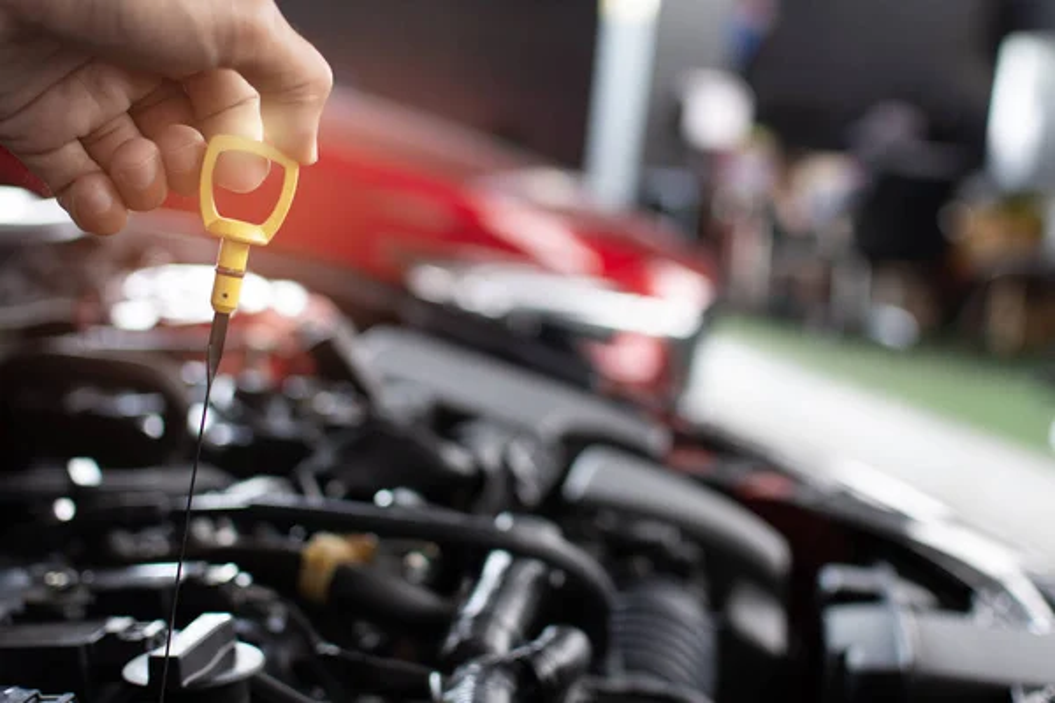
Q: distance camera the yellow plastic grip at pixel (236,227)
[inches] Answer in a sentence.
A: The yellow plastic grip at pixel (236,227) is at a depth of 27.2 in.
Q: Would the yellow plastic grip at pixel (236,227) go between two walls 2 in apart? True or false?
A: True.
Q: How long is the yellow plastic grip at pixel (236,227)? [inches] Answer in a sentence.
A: The object referred to as the yellow plastic grip at pixel (236,227) is roughly 2.8 in long.
